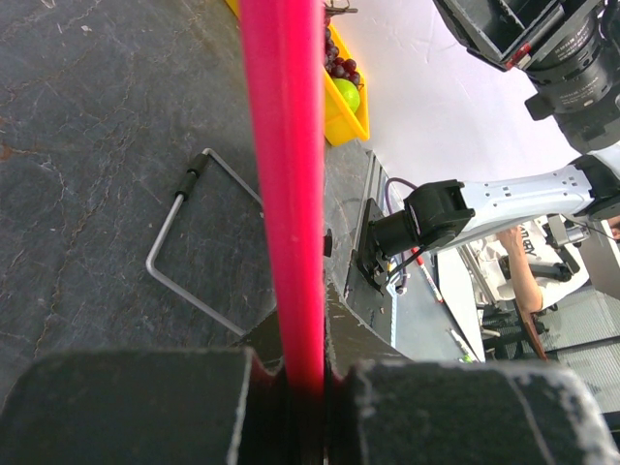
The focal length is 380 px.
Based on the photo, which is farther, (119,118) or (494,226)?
(494,226)

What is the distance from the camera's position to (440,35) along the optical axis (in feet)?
2.338

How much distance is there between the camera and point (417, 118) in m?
0.810

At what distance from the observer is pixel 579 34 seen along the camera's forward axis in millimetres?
282

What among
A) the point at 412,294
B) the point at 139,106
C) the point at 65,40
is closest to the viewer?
the point at 65,40

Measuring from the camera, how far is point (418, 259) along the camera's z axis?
817mm

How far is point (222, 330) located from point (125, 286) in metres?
0.078

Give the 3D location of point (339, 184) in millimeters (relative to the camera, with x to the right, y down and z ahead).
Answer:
(37, -77, 600)

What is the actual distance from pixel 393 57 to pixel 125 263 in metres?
0.691

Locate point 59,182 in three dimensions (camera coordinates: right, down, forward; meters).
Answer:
(-0.145, -0.029, 0.212)

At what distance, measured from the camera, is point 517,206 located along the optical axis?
1.775ft

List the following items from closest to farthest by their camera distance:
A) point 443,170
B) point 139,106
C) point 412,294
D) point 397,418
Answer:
point 397,418 < point 139,106 < point 412,294 < point 443,170

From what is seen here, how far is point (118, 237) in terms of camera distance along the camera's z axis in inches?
9.07

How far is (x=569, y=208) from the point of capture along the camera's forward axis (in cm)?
55.9

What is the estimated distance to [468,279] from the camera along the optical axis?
1.256 meters

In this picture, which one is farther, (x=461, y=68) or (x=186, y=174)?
(x=461, y=68)

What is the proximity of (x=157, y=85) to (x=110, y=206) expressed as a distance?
13.4cm

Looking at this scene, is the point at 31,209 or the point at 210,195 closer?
the point at 31,209

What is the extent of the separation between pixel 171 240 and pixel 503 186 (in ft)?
1.555

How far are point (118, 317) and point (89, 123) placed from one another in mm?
128

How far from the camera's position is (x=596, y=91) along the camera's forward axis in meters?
0.327

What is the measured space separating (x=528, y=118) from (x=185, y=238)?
0.764 meters

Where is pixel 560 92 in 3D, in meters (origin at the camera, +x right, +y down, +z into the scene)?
(0.214, -0.123, 0.329)
